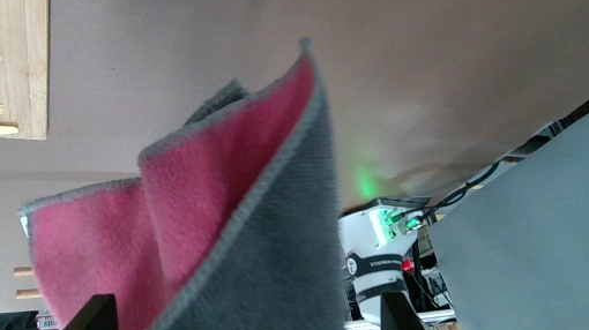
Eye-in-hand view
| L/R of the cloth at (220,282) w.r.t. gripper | Left. |
